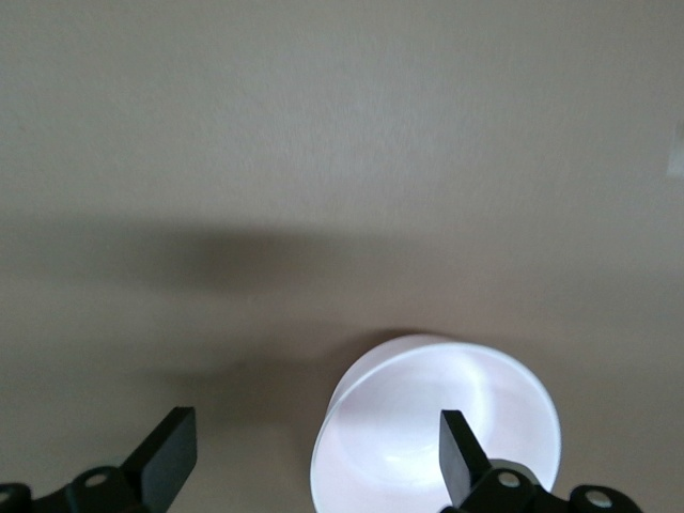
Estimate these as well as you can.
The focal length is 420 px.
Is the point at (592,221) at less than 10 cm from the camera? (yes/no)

no

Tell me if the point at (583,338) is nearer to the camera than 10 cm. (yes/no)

no

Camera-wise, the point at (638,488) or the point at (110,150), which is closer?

point at (110,150)

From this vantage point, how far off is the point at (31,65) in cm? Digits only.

17.8

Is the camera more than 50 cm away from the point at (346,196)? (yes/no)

no

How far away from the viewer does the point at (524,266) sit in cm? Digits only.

22.5

